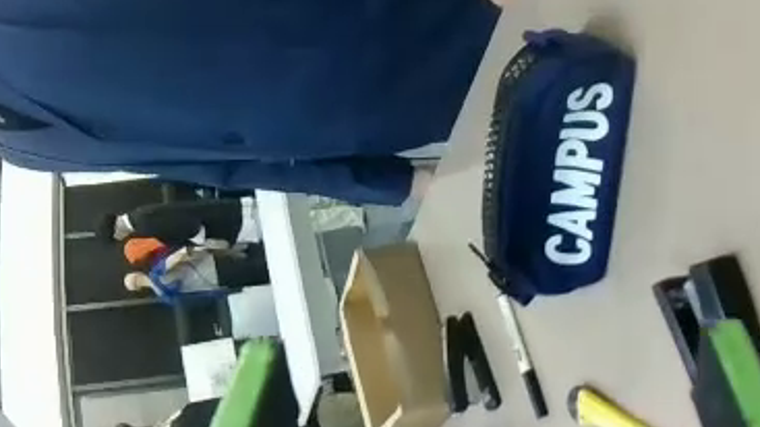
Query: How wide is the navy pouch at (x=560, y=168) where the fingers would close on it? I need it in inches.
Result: 4.1
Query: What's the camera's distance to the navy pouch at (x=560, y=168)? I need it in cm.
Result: 55.5
